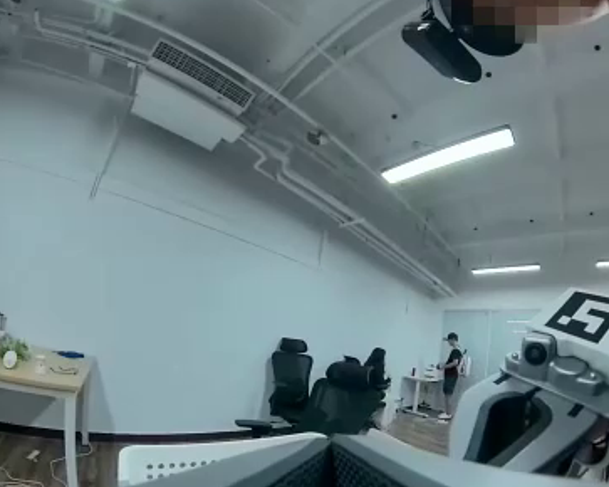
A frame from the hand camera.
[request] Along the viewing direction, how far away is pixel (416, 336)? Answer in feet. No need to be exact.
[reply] Its depth is about 16 feet.
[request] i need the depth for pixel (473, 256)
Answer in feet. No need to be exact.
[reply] Its depth is about 17 feet.
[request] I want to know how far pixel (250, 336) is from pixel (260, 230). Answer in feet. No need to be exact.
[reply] That's roughly 4 feet.
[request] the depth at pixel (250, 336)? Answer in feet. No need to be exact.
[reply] It's 9 feet away.
